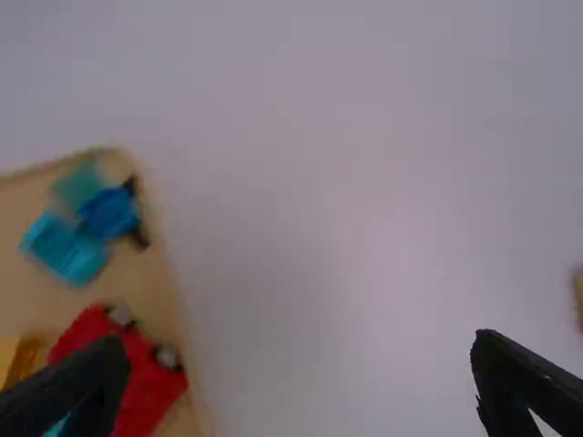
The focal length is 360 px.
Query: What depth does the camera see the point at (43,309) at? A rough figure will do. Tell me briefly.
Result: 11 in or so.
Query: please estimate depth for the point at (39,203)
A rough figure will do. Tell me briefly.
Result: It's about 11 in away.
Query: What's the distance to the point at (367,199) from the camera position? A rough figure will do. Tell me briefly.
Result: The point at (367,199) sits about 11 in away.
